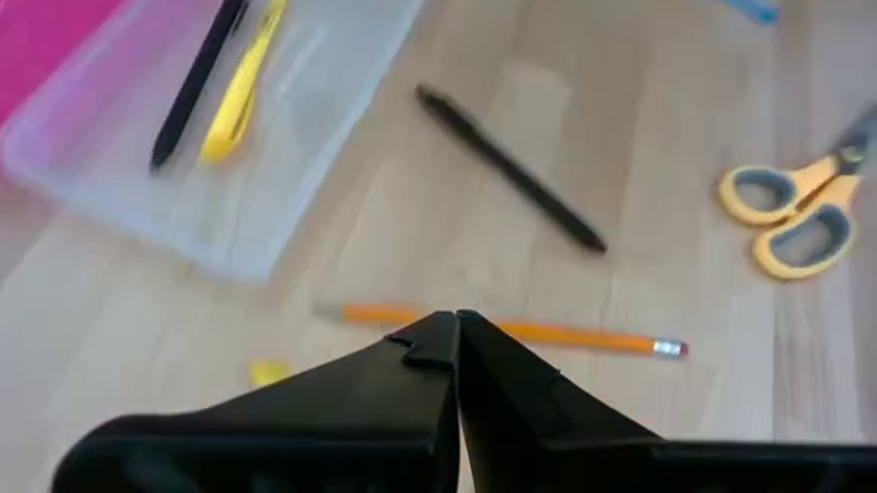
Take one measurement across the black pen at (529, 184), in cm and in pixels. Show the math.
Actual span: about 14.6 cm
Edge pixels: (418, 86), (604, 250)
Apparent span = sqrt((604 - 418)^2 + (250 - 86)^2) = 248 px
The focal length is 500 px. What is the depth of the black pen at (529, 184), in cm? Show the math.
Depth = focal length * actual span / apparent span = 500 * 14.6 / 248 = 29.4 cm
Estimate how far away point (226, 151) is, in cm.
26.4
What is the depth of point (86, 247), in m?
0.24
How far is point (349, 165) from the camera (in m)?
0.28
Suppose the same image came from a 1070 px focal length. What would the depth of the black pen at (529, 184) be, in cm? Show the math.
Depth = focal length * actual span / apparent span = 1070 * 14.6 / 248 = 63.0 cm
